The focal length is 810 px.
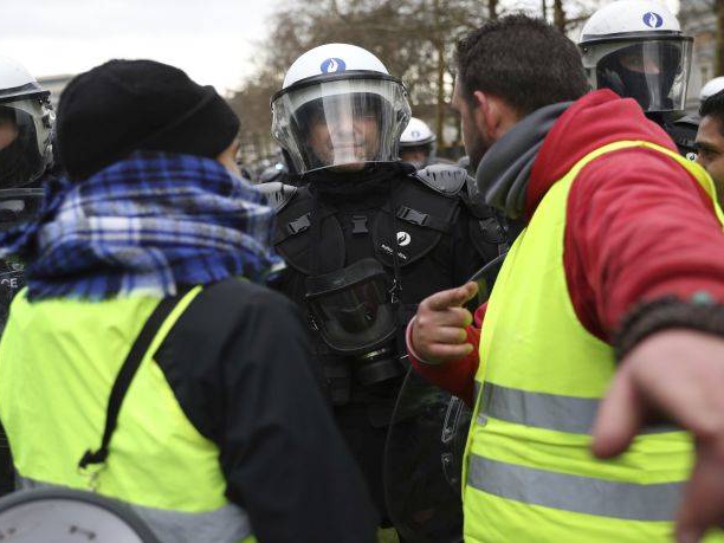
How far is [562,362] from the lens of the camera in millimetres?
1407

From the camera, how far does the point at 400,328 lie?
284cm

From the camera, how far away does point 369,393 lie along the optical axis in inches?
115

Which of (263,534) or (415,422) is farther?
(415,422)

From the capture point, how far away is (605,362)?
1373mm

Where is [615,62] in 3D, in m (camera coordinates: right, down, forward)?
(1.29, -1.06, 4.07)

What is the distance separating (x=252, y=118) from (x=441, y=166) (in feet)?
145

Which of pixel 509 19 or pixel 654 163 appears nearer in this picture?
pixel 654 163

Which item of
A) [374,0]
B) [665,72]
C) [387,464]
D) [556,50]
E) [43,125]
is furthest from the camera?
[374,0]

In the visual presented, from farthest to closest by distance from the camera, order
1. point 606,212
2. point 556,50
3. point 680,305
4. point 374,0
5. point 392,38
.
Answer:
1. point 374,0
2. point 392,38
3. point 556,50
4. point 606,212
5. point 680,305

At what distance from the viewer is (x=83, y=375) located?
4.55 ft

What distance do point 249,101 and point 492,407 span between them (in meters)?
45.5

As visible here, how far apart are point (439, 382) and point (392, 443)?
530mm

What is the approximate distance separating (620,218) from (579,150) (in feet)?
1.37

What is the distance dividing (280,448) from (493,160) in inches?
28.4

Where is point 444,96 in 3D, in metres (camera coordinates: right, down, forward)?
(1.70, -3.61, 16.63)

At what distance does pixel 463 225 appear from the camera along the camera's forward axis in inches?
119

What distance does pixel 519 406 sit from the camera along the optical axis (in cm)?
150

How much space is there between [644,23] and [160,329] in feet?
11.7

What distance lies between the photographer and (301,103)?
3175mm

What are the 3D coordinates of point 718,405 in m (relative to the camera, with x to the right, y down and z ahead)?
(0.31, 0.11, 0.68)

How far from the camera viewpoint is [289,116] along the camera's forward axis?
10.6 feet

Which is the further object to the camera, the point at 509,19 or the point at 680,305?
the point at 509,19
